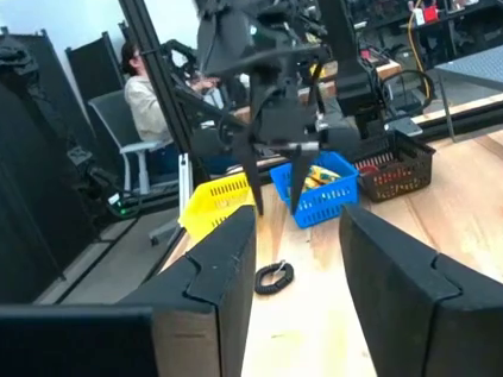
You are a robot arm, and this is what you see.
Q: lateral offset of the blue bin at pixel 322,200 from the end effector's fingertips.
Approximately 6.2 cm right.

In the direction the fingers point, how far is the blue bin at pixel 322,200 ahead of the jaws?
Still 39.2 cm.

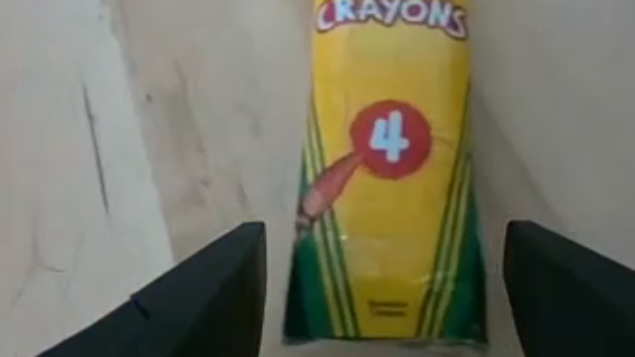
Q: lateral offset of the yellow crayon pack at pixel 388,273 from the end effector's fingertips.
Approximately 0.1 cm left.

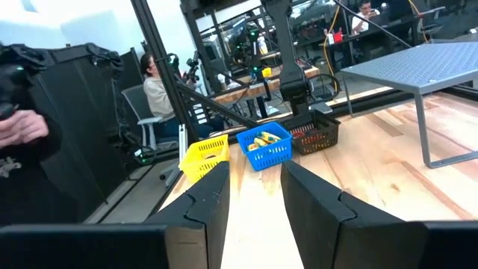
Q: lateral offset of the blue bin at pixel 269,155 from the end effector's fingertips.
Approximately 5.9 cm right.

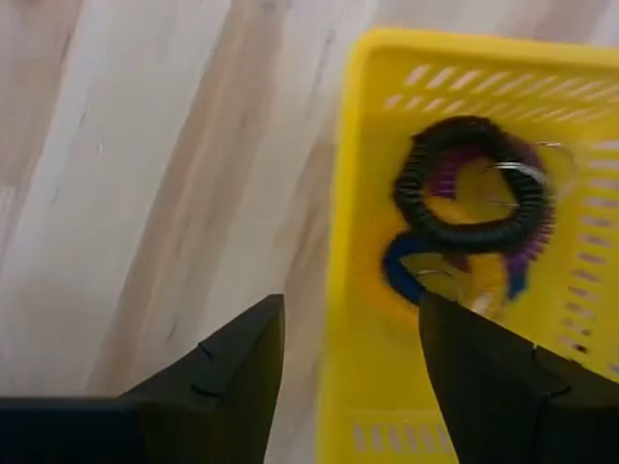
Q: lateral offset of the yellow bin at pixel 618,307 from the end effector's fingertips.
Approximately 9.6 cm right.

